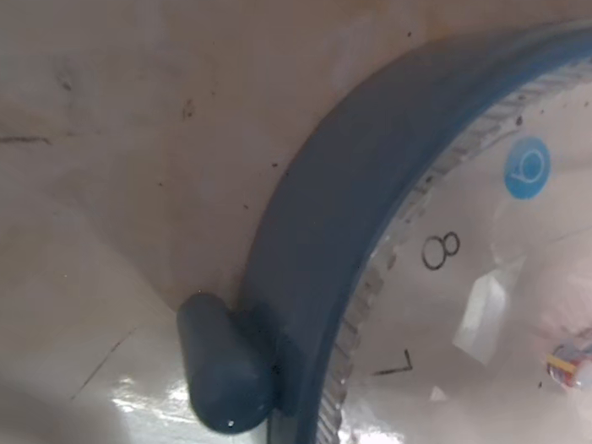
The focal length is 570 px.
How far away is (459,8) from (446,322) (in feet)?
0.202

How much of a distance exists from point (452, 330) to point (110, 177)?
0.063m

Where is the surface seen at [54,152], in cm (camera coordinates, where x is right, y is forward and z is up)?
(-3.7, 10.1, 1.0)

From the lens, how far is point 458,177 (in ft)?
0.290

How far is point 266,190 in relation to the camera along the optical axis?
0.367ft

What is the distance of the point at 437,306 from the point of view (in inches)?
3.67

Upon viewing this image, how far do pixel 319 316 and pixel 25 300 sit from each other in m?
0.051

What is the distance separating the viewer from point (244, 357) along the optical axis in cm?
9.1

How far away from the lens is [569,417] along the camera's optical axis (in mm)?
109

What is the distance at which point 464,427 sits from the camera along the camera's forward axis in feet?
0.331

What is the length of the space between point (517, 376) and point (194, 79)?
7.8cm

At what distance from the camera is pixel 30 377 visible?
107mm

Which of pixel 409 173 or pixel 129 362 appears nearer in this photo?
pixel 409 173

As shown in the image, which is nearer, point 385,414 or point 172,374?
point 385,414

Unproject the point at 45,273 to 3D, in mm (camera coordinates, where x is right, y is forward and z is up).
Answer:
(-40, 104, -9)

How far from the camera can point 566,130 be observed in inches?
3.64

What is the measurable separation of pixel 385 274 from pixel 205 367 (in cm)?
3.1

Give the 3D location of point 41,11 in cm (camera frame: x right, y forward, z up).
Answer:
(-3.6, 9.6, 2.9)

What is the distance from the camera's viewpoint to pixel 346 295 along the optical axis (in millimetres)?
82

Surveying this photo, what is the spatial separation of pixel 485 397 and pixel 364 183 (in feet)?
0.153

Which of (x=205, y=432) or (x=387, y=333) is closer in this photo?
(x=387, y=333)
